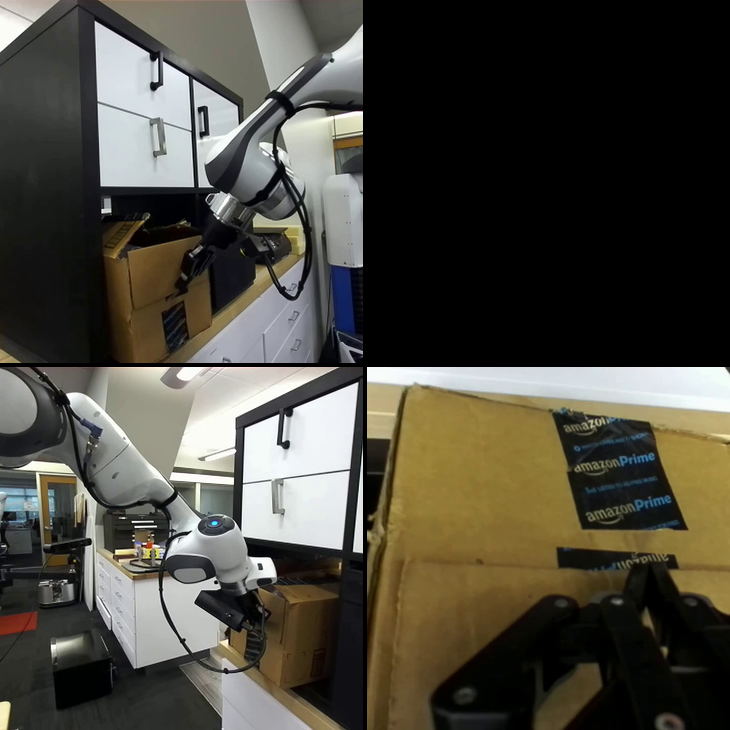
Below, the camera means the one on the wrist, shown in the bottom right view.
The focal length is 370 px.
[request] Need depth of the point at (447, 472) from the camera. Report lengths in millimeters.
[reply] 191 mm
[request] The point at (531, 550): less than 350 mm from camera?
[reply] Yep
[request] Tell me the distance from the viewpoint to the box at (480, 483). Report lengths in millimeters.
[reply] 191 mm
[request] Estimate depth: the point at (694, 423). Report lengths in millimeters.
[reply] 331 mm
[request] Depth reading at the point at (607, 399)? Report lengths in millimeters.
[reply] 347 mm
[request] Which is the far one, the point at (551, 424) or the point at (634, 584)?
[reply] The point at (551, 424)
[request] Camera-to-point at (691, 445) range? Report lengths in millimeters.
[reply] 243 mm
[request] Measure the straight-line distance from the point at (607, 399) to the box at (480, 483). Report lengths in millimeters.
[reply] 211 mm
